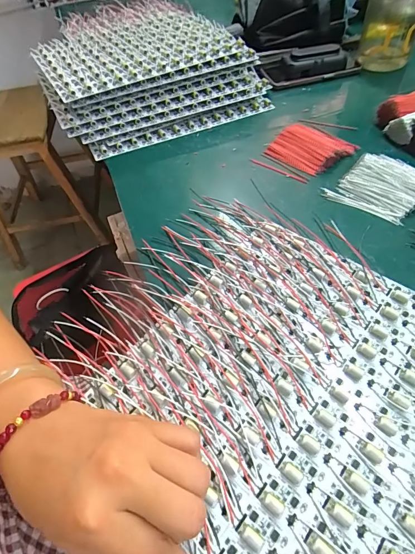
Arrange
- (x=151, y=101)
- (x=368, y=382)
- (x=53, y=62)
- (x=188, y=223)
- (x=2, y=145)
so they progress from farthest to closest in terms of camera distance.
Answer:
(x=2, y=145) > (x=53, y=62) > (x=151, y=101) > (x=188, y=223) > (x=368, y=382)

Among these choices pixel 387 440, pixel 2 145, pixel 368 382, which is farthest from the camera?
pixel 2 145

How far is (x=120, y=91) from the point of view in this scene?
47.4cm

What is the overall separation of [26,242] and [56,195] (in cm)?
34.2

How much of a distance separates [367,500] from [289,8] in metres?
0.71

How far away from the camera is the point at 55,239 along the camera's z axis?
136.8 cm

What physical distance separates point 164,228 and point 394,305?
238mm

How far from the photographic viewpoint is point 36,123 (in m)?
1.02

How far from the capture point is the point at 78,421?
0.667ft

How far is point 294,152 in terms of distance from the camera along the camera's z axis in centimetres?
43.9

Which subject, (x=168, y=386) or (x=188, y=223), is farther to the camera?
(x=188, y=223)

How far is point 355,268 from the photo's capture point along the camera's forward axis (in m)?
0.32

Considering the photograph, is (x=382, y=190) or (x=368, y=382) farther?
(x=382, y=190)

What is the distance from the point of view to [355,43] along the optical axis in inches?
23.74

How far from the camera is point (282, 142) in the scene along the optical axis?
45.3cm

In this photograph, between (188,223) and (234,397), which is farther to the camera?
(188,223)

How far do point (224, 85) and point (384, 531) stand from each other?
0.55 meters

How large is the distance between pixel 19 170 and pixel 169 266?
1.38 m

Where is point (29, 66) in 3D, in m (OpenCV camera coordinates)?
(-0.586, -0.695, 1.112)

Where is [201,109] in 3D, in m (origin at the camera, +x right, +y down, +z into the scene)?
(-0.009, -0.252, 0.506)

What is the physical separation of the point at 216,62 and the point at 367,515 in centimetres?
55.8

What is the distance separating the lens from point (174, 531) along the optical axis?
0.17 meters

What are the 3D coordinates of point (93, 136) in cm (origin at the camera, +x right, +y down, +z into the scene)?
(-16.0, -19.7, 47.4)
